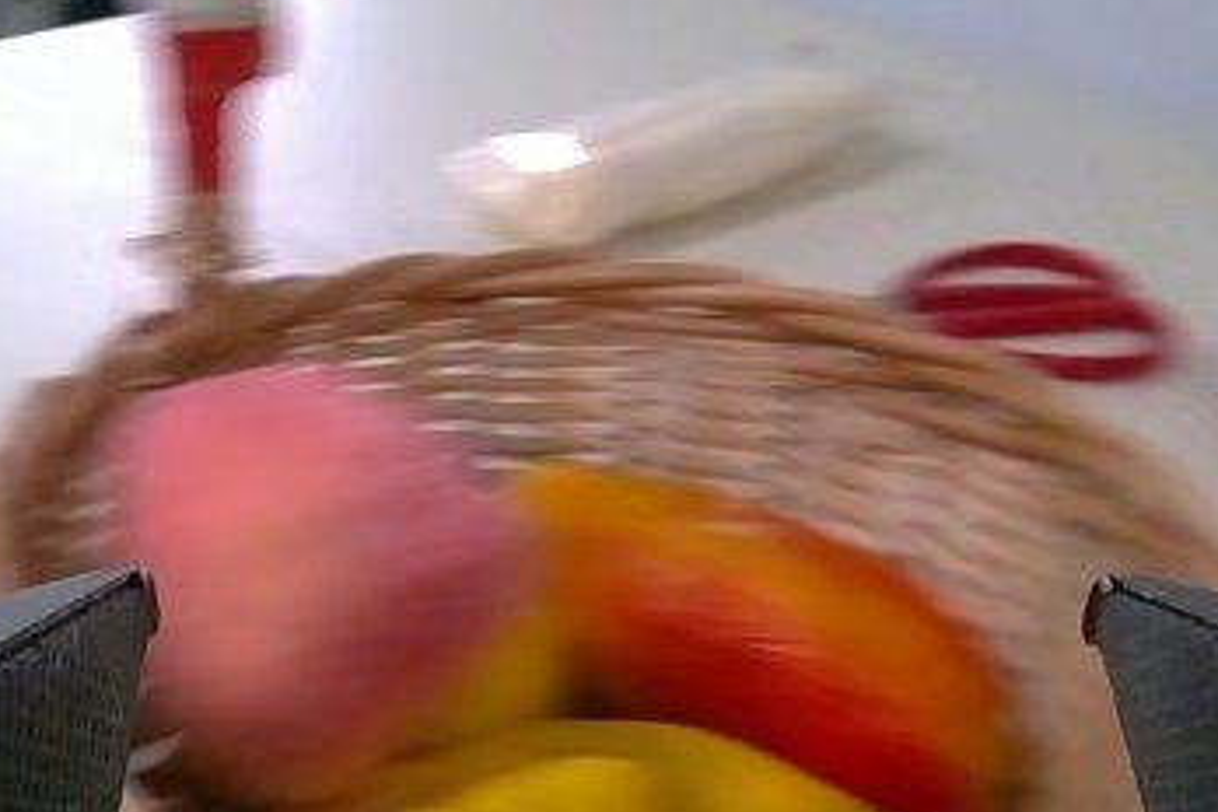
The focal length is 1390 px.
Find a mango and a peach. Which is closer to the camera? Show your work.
Mango: at (747, 617), depth ≈ 26.5 cm
Peach: at (302, 575), depth ≈ 20.6 cm
Depths: 20.6 < 26.5
Closer: peach
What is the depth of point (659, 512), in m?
0.284
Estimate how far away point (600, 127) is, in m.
0.523
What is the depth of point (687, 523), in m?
0.281
